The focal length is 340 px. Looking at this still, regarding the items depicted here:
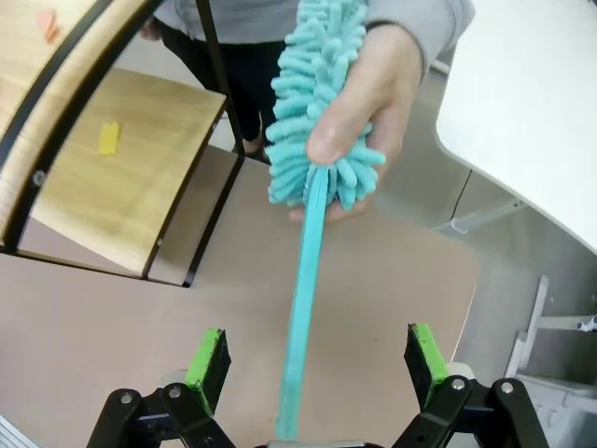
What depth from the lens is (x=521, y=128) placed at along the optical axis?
527mm

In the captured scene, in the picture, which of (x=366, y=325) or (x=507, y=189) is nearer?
(x=366, y=325)

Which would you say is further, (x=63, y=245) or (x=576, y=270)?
(x=576, y=270)

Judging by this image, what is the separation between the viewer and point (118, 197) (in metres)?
0.297

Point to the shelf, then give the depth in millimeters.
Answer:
(121, 177), 302 millimeters

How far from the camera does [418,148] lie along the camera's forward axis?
1449 millimetres

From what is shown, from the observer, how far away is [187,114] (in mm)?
317

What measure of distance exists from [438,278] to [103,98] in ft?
1.647

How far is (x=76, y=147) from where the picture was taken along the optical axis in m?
0.306

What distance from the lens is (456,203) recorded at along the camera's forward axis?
4.610ft

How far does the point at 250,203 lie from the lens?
1.534 ft

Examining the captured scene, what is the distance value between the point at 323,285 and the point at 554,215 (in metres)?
0.461

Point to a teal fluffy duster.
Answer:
(312,84)

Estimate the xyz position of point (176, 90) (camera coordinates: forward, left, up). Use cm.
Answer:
(32.3, 12.8, 15.2)

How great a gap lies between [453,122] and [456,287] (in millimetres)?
278

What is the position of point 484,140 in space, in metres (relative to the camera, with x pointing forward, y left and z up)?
(0.514, -0.330, 0.161)

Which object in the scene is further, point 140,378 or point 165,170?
point 140,378

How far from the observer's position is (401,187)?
1.409 meters

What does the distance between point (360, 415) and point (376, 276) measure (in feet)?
0.656
